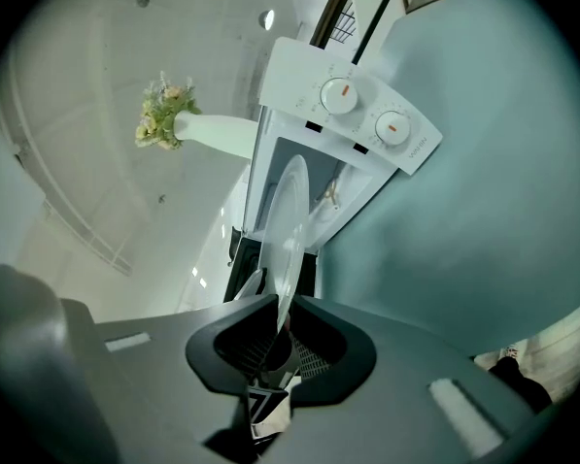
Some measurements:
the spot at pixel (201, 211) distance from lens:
3.252 metres
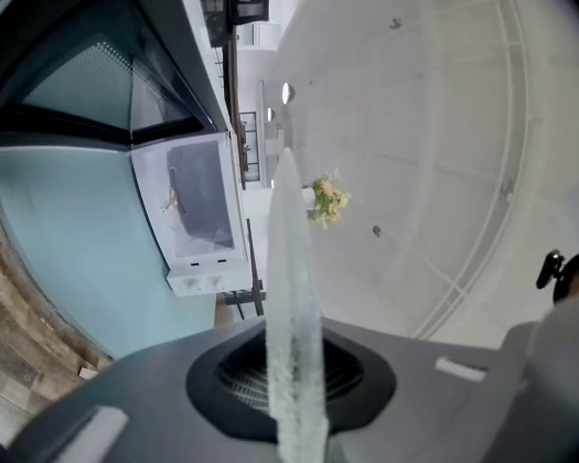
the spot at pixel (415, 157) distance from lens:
2.194 metres
